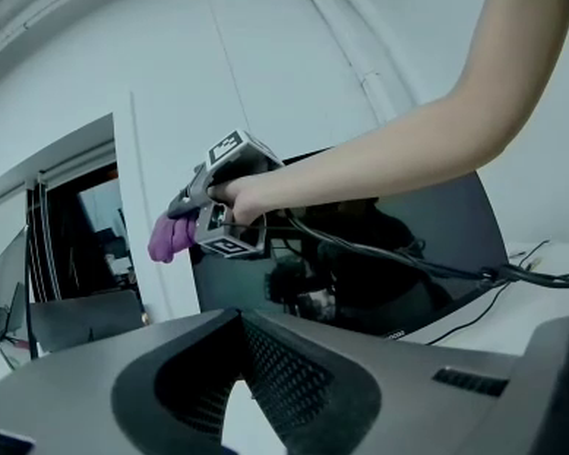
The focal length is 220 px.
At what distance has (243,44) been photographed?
80.9 cm

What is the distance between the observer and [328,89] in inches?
32.88

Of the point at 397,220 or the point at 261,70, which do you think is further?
the point at 261,70

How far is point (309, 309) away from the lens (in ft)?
1.267

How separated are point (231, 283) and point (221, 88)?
0.825 m

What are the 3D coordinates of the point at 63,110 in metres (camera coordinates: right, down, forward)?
(-1.177, -0.612, 0.722)

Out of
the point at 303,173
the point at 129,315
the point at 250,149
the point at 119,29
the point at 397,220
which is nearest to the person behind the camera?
the point at 303,173

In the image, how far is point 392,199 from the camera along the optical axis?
1.343 ft

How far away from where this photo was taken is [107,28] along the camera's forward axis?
74.3 centimetres

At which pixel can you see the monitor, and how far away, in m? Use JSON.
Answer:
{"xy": [408, 252], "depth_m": 0.400}

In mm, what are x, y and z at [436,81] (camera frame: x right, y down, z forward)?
(784, -682, 871)

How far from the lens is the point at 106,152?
90.8cm

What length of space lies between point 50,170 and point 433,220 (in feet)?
5.880

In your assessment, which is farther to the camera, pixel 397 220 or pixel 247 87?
pixel 247 87

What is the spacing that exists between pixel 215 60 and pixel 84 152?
911 mm

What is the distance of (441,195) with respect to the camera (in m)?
0.413

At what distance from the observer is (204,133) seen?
0.793 m

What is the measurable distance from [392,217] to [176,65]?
108.2 centimetres
